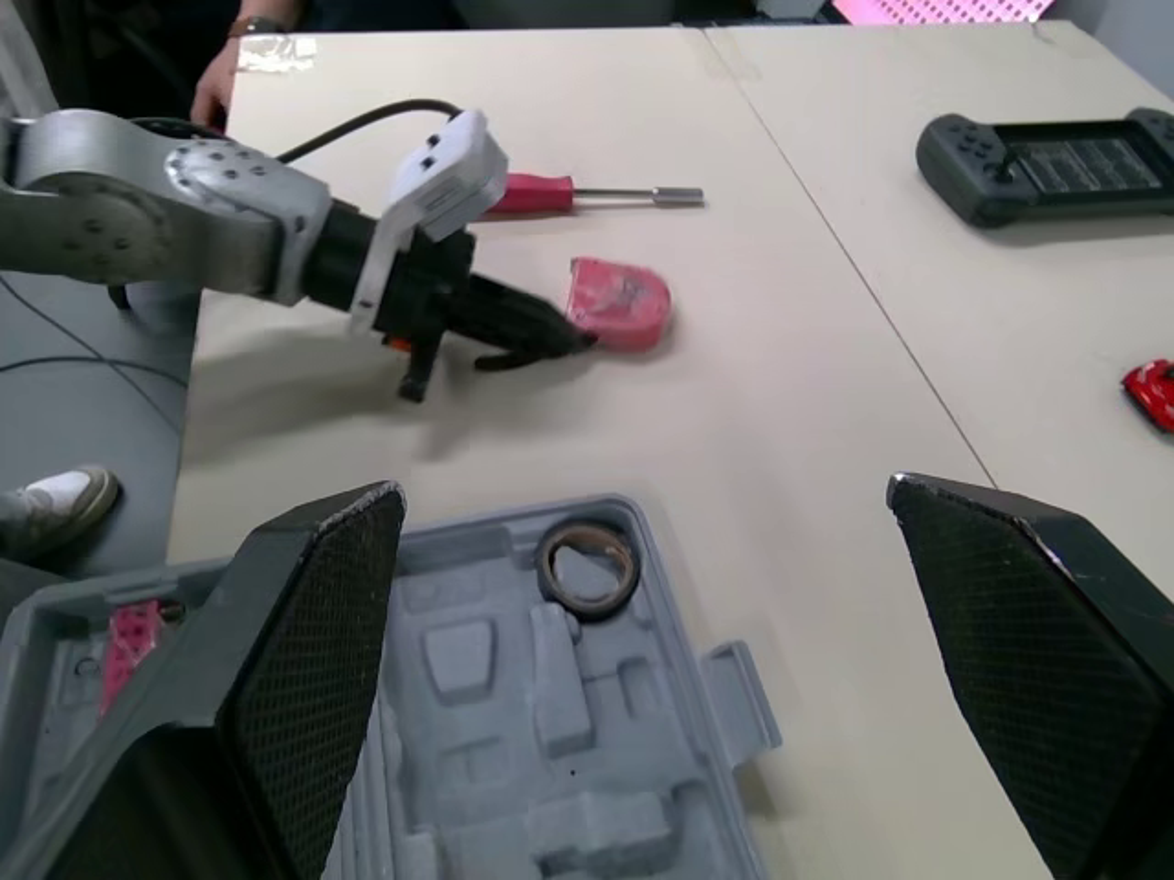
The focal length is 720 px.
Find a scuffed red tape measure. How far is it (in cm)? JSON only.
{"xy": [620, 303], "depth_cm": 39.9}
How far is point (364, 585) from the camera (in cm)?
8.7
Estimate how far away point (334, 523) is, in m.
0.080
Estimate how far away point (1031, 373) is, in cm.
40.8
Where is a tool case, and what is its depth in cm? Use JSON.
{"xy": [543, 743], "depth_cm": 25.9}
